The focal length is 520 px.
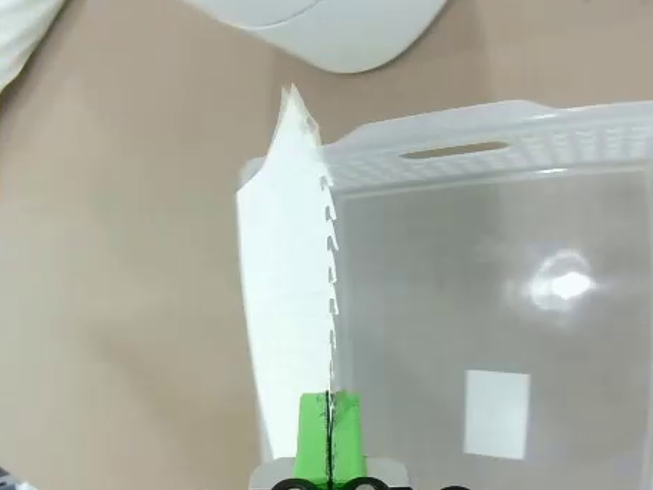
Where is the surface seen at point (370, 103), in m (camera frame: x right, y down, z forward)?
(0.027, -0.087, 0.309)

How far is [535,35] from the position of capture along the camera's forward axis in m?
0.258

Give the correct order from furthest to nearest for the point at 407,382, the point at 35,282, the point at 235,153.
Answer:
the point at 35,282, the point at 235,153, the point at 407,382

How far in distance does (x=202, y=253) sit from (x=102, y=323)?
0.484ft

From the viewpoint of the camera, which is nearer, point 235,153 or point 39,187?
point 235,153

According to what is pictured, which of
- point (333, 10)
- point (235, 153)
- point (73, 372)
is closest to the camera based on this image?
point (333, 10)

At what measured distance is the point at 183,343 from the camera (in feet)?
1.279

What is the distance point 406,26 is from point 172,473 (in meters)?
0.387

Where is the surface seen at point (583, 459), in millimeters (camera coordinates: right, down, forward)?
(141, 115, 242)

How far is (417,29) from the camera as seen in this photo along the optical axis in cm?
27.9

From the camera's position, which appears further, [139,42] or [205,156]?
[139,42]

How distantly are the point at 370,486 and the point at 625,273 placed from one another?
0.201 metres

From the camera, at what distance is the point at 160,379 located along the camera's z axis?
1.329 ft

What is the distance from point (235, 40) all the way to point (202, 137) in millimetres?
77

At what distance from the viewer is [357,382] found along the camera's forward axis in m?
0.311

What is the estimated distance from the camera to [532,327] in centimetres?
25.9

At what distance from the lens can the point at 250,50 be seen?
356mm

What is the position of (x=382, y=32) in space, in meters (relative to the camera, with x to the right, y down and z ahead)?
(0.030, -0.116, 0.266)

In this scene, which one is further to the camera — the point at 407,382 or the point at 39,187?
the point at 39,187

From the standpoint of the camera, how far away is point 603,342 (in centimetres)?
23.9

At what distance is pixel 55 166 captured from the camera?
48.6cm

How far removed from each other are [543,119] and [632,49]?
0.104 meters

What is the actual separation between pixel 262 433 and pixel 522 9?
0.326 meters
